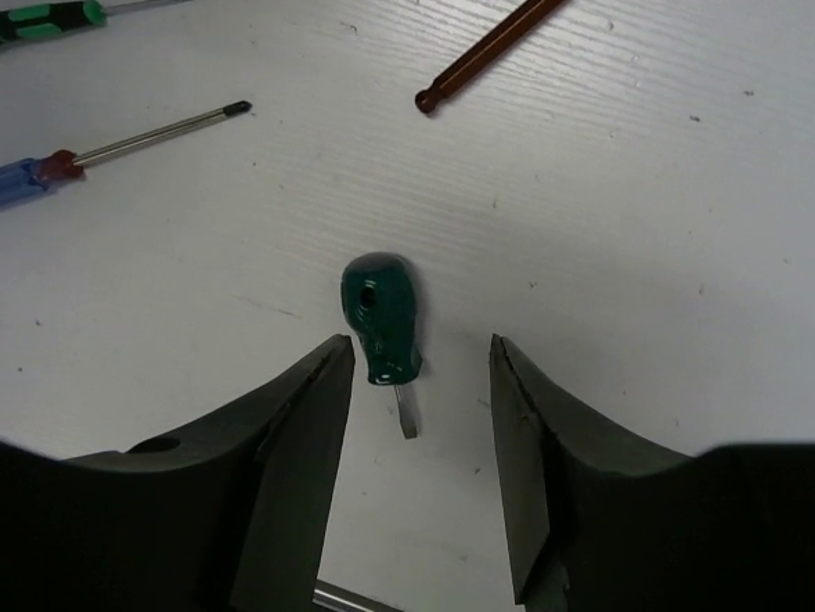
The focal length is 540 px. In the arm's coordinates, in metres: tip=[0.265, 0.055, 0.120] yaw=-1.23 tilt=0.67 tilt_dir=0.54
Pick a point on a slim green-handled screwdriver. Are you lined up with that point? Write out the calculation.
Slim green-handled screwdriver: at (35, 22)
Where the gripper would land, going straight down: (466, 270)
Error right in the image ≈ -0.199 m
Error up in the image ≈ 0.111 m
Image right, in the arm's axes = (cos(yaw), sin(yaw)) = (cos(-1.23), sin(-1.23)) = (0.334, -0.942)
Image up, in the arm's axes = (-sin(yaw), cos(yaw)) = (0.942, 0.334)
Move = error right × image right + error up × image up = -0.199 × (0.334, -0.942) + 0.111 × (0.942, 0.334) = (0.038, 0.225) m
Target = tip + move = (0.265, 0.055) + (0.038, 0.225) = (0.303, 0.280) m
Distance to move = √(0.038² + 0.225²) = 0.228 m
Lined up (within 0.02 m)? 0.228 ≥ 0.02, so no
